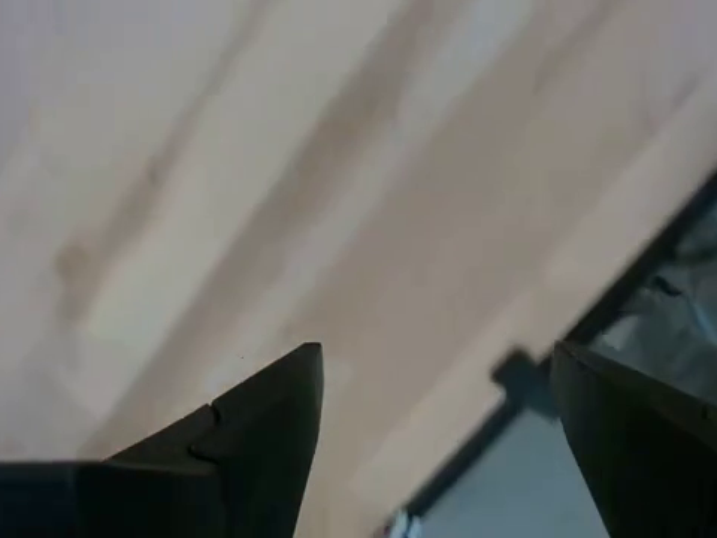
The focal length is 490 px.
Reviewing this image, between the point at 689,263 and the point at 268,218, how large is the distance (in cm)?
23.2

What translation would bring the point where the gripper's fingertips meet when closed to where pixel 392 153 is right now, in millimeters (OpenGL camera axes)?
(-2, 74, -115)

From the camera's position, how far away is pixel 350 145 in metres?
0.220

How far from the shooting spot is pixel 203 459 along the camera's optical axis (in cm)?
6.0

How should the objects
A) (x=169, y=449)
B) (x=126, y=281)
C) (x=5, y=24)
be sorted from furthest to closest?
(x=126, y=281)
(x=5, y=24)
(x=169, y=449)

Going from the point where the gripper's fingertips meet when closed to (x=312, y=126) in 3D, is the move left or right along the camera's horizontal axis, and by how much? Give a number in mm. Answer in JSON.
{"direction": "left", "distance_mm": 37}

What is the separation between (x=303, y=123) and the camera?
0.705 ft

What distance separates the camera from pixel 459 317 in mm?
258

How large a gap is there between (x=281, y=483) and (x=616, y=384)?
5.8 cm

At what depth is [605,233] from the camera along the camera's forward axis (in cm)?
25.0

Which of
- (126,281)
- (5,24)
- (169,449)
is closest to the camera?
(169,449)

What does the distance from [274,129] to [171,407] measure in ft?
0.500

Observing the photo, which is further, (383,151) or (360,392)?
(360,392)

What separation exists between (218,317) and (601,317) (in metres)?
0.209

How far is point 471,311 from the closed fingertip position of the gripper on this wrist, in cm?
15.6

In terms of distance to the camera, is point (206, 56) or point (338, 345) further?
point (338, 345)

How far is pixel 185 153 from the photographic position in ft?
0.703

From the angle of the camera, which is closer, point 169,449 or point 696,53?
point 169,449

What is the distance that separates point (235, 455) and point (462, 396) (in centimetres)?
23.3

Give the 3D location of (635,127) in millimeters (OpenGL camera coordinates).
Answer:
(137, 70, -230)

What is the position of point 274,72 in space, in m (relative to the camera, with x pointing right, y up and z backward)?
(-0.035, 0.083, -0.207)

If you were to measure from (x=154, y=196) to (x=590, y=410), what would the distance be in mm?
197

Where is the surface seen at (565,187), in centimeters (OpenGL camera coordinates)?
(10.5, 4.1, -23.8)

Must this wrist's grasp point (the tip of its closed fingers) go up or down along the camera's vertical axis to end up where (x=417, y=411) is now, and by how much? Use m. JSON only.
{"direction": "down", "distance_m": 0.062}

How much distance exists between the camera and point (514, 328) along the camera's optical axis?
264 mm

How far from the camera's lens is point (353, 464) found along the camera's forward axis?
0.936 ft

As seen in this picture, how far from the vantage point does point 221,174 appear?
21.9cm
